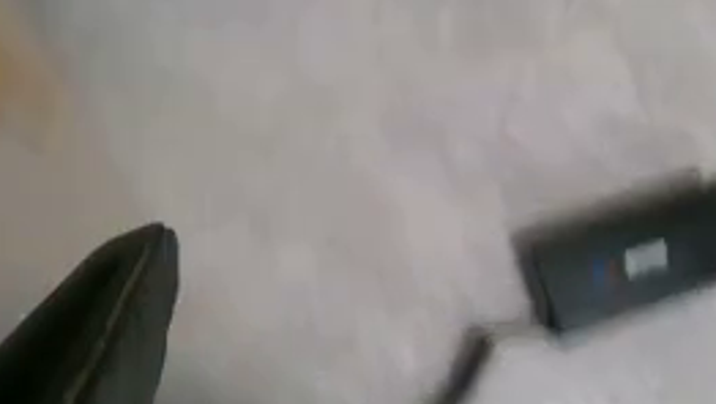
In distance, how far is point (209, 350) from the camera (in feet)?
2.62

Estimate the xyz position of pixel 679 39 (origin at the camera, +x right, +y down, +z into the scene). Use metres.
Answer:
(0.316, -0.159, 0.867)

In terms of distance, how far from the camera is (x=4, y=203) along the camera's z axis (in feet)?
2.62

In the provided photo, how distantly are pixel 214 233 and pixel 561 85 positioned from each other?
0.35 metres

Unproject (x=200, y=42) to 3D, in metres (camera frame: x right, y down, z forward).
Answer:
(-0.135, -0.139, 0.823)

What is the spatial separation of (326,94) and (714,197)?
1.236 feet

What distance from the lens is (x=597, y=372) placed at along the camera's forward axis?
0.82 m

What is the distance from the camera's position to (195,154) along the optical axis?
0.81 metres

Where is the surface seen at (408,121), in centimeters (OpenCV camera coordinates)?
(4.9, -7.2, 83.3)

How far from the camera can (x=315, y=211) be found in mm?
816

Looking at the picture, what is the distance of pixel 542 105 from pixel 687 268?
0.20 meters

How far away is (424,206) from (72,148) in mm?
310

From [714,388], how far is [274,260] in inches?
17.09

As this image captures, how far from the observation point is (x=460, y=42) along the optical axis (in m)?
0.85

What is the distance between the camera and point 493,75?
2.774 feet

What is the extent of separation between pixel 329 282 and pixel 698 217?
34.8cm

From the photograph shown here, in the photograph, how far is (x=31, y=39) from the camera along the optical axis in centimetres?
81.5

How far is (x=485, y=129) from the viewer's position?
0.84 m
